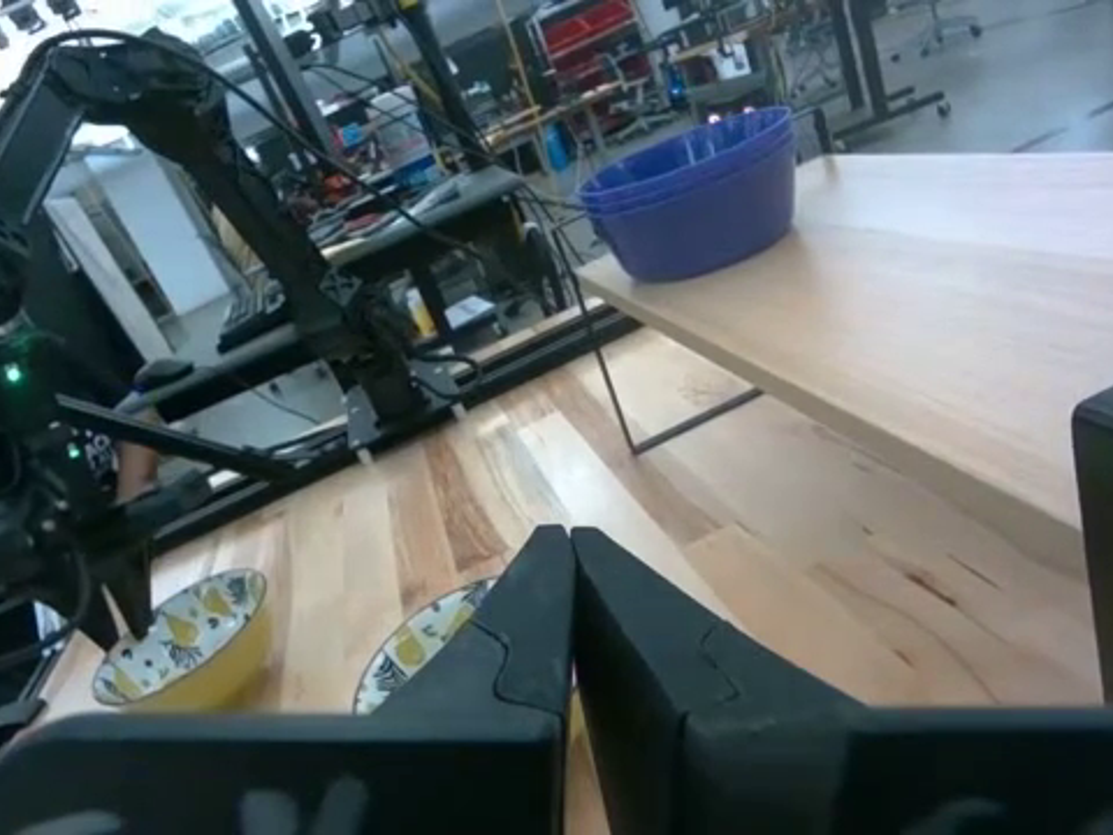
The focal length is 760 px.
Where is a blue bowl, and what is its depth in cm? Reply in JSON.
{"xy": [673, 240], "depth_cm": 38.6}
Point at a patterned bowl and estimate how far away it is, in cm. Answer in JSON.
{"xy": [191, 683], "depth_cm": 43.8}
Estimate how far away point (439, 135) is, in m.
1.63
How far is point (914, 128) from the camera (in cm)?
373.0
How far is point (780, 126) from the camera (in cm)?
36.3
